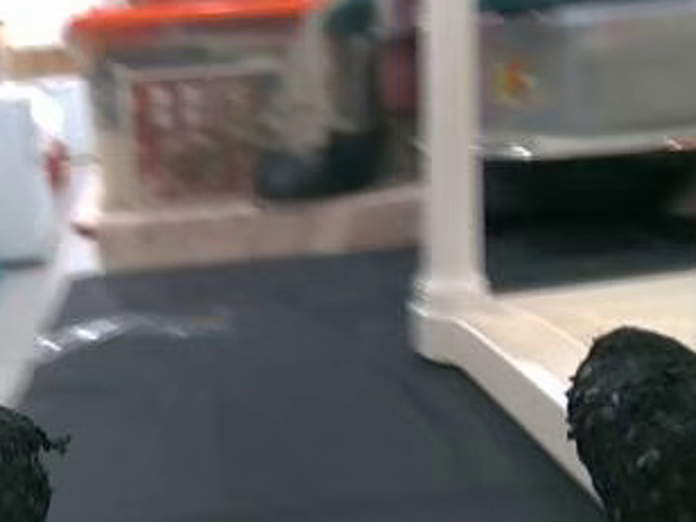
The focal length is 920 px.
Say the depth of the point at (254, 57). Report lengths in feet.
approximately 4.1 ft
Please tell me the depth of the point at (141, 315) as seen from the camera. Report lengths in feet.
approximately 2.7 ft
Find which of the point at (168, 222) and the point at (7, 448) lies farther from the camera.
the point at (168, 222)
